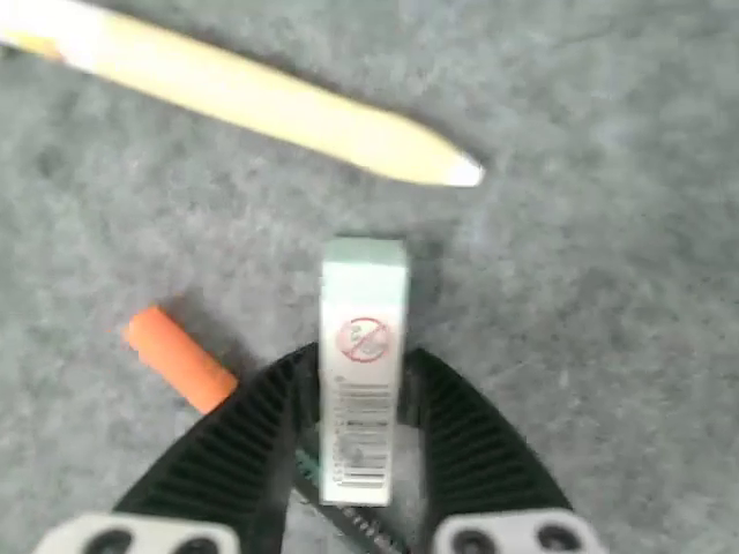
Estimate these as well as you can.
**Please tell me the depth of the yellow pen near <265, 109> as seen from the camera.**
0.094 m

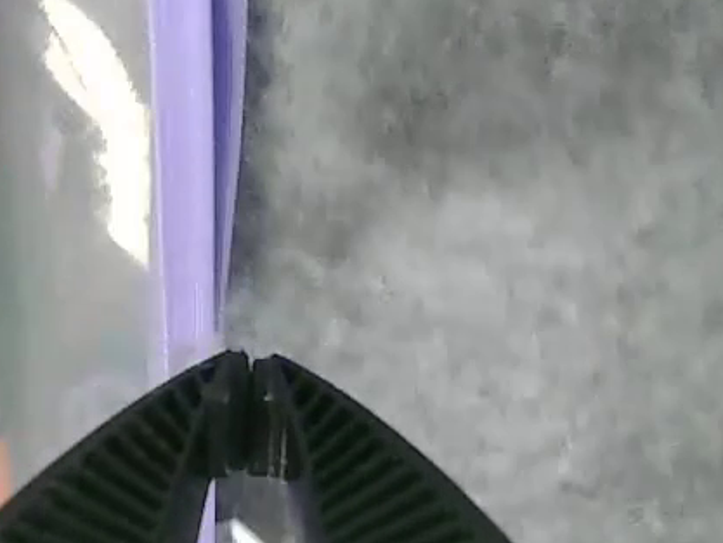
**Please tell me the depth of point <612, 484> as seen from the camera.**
0.211 m

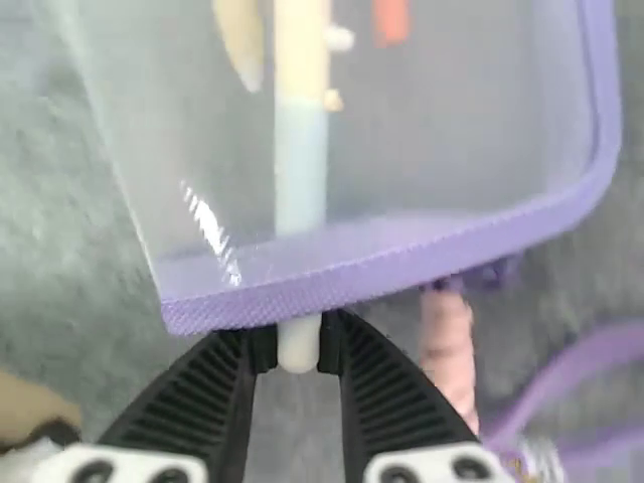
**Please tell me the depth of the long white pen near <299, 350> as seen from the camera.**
0.121 m

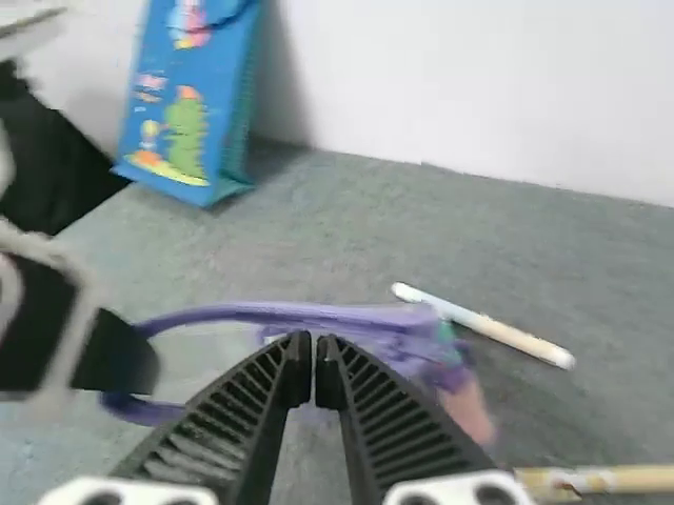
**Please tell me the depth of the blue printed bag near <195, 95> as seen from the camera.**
0.537 m

